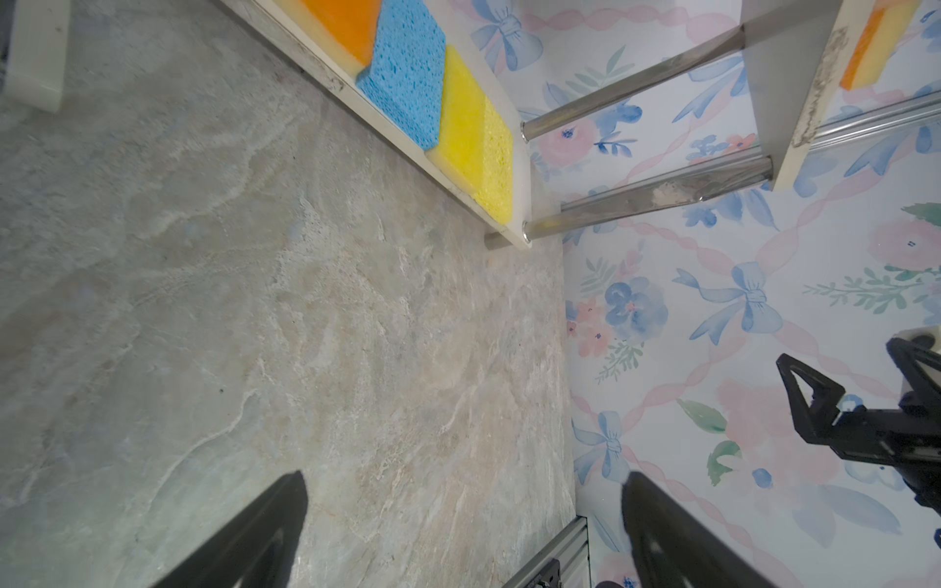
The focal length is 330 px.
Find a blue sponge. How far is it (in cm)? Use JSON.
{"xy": [403, 76], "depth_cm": 26.1}
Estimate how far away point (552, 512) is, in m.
0.604
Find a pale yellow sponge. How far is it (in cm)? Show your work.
Pixel: (494, 194)
Edge pixels: (492, 217), (493, 108)
Apparent size = sqrt((493 - 492)^2 + (217 - 108)^2) = 109 px
Physical size ≈ 12.9 cm
Distance = focal length * physical size / apparent size = 330 * 12.9 / 109 = 39.1 cm
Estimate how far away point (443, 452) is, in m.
0.375
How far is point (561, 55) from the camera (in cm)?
54.1
